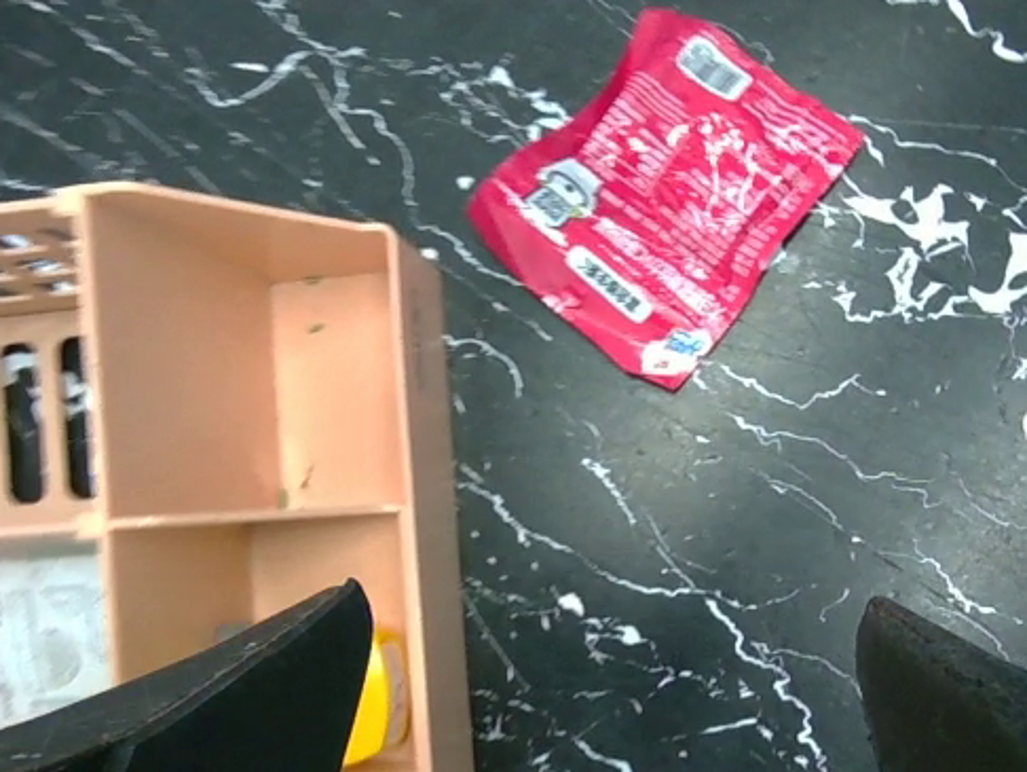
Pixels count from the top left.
gripper opening for the red packet at pixel (645, 218) ... 4.0 in
estimated 3D distance, the red packet at pixel (645, 218) to the peach plastic organiser at pixel (265, 358) ... 5.4 in
